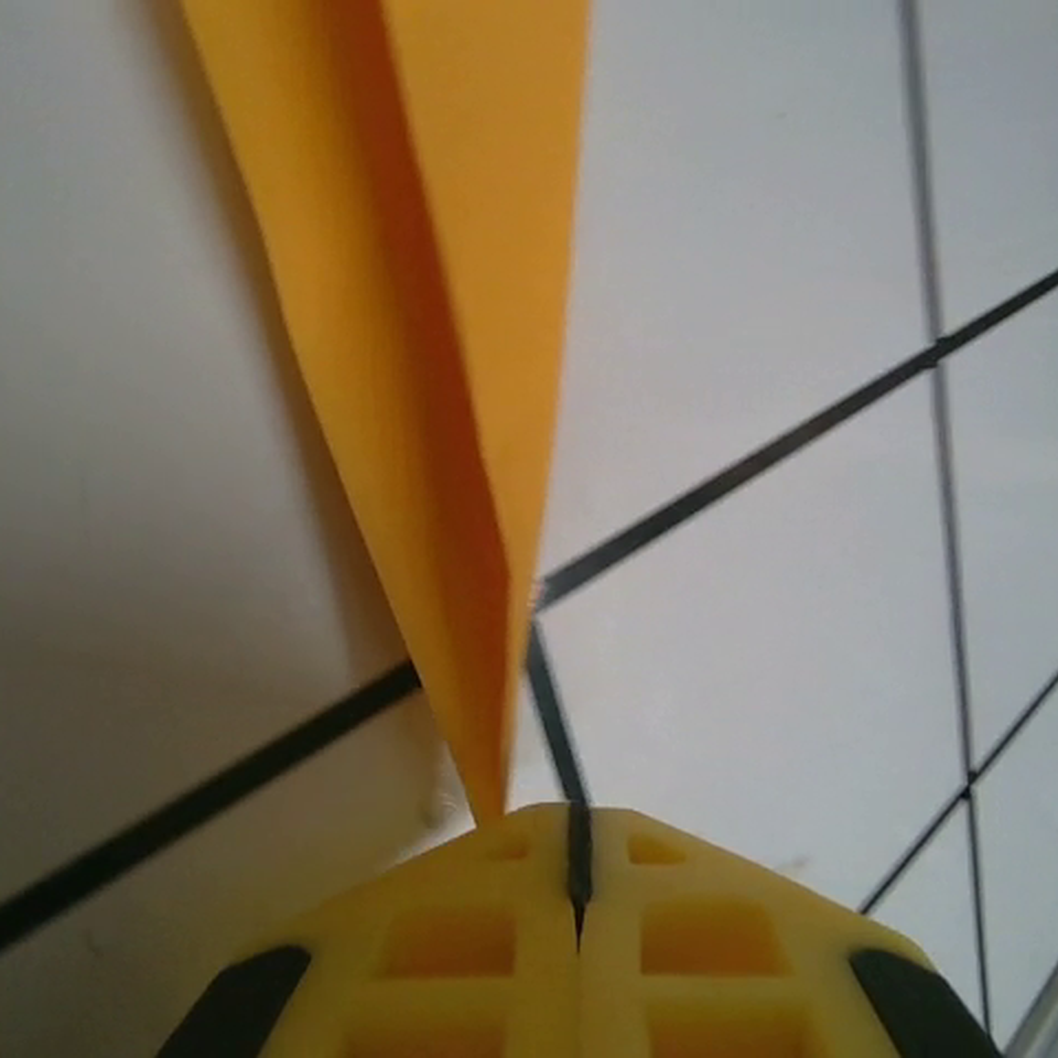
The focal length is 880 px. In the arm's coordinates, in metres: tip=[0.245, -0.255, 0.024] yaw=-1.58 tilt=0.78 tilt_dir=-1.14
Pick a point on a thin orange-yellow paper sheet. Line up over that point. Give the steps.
Thin orange-yellow paper sheet: pixel (402, 131)
Going straight down, the gripper lands at: (489, 799)
Error right in the image ≈ -0.014 m
Error up in the image ≈ 0.073 m
Image right, in the arm's axes = (cos(yaw), sin(yaw)) = (cos(-1.58), sin(-1.58)) = (-0.009, -1.000)
Image up, in the arm's axes = (-sin(yaw), cos(yaw)) = (1.000, -0.009)
Move = error right × image right + error up × image up = -0.014 × (-0.009, -1.000) + 0.073 × (1.000, -0.009) = (0.073, 0.013) m
New position = tip + move = (0.245, -0.255) + (0.073, 0.013) = (0.318, -0.242) m
Distance to move = √(0.073² + 0.013²) = 0.074 m
Already lined up (within 0.02 m)? 0.074 ≥ 0.02, so no
